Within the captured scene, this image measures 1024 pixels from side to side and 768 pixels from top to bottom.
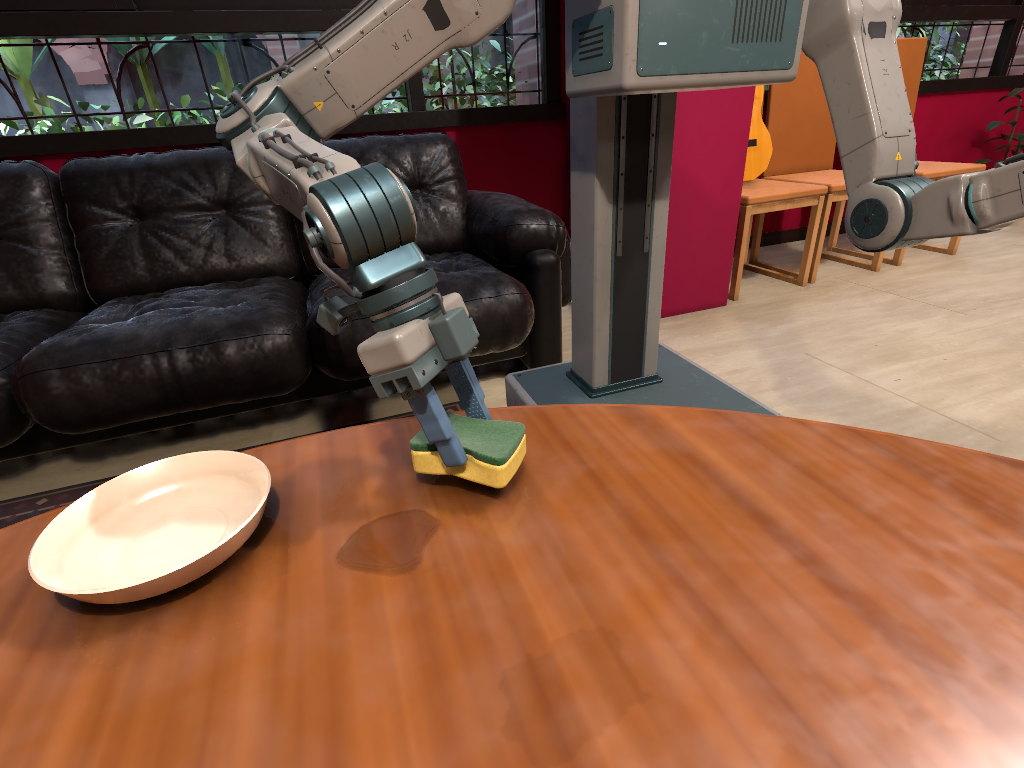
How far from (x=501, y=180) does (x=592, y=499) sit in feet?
7.714

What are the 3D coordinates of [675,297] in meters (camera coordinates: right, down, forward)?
(0.693, -0.367, 2.225)

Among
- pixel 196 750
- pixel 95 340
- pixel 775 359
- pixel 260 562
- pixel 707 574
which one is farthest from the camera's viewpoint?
pixel 775 359

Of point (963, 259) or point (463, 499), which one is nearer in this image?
point (463, 499)

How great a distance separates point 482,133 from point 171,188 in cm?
133.5

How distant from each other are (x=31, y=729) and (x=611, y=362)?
97.7cm

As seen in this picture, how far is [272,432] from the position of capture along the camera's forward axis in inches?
62.53

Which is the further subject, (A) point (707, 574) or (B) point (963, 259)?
(B) point (963, 259)

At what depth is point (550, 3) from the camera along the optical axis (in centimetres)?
230.5

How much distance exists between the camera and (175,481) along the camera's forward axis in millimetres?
496

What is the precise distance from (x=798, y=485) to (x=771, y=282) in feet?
7.989

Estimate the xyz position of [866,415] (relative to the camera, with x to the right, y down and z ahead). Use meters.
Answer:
(0.999, 0.089, 1.480)

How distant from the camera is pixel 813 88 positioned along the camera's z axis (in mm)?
2597

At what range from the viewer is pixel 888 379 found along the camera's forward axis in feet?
5.435

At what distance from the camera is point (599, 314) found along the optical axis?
1.056 meters

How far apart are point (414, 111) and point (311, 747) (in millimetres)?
2447

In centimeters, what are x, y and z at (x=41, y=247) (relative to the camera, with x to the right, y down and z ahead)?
(-140.8, -40.8, 157.1)

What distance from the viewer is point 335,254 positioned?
40.7 centimetres

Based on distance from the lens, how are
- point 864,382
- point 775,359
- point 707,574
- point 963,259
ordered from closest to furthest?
1. point 707,574
2. point 864,382
3. point 775,359
4. point 963,259

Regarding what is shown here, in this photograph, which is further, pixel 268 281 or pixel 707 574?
pixel 268 281

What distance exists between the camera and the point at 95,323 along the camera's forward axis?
4.539 feet

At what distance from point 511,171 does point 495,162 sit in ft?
0.299

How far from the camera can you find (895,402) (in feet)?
5.027
